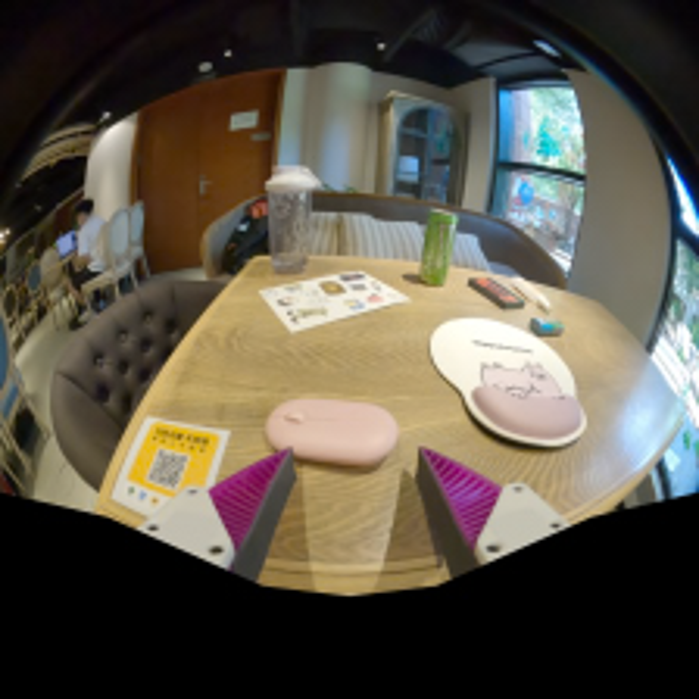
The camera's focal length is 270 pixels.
Query: Compared with the spot at (x=563, y=238), is the spot at (x=400, y=322) closer to the camera?
Result: Yes.
Query: If you stretched a string from the spot at (x=195, y=273) straight to the spot at (x=563, y=238), how long would it be? In metres, please. A rough figure will do.
Result: About 3.5 m.
Query: in the picture how much farther away the spot at (x=173, y=188) is than the spot at (x=301, y=329)
In metres, please. A rough figure will do.
Result: Looks like 1.9 m.
Query: am i right that the spot at (x=304, y=566) is further from camera than the spot at (x=163, y=210)
Result: No.
